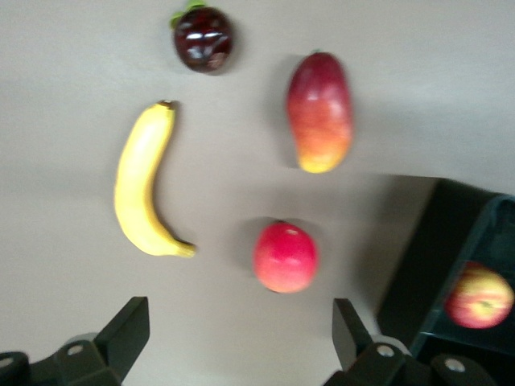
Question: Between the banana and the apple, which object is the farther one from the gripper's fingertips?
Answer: the apple

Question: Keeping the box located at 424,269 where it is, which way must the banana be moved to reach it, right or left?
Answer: right

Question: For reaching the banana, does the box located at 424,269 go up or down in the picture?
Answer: up

